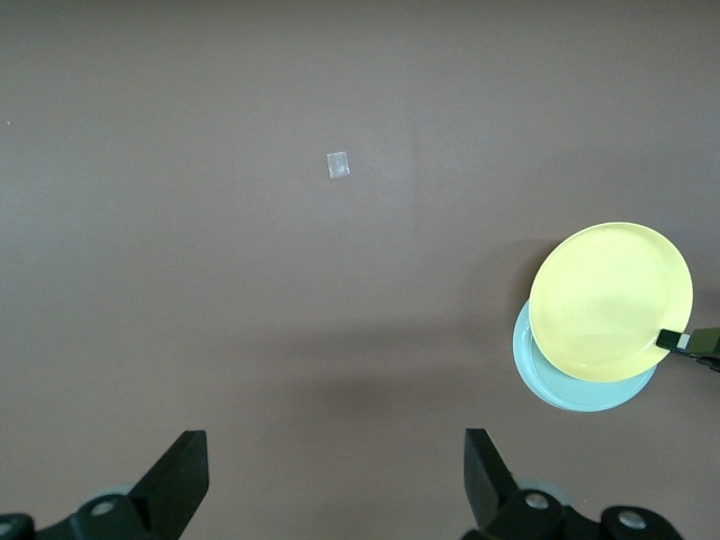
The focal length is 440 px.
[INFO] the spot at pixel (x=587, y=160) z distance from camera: 518mm
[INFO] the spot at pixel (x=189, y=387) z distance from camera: 570mm
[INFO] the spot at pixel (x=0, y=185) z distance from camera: 553mm
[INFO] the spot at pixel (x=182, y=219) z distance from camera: 547mm
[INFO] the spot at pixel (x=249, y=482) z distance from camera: 580mm
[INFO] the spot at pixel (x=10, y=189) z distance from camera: 553mm
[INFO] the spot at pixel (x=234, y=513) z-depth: 586mm
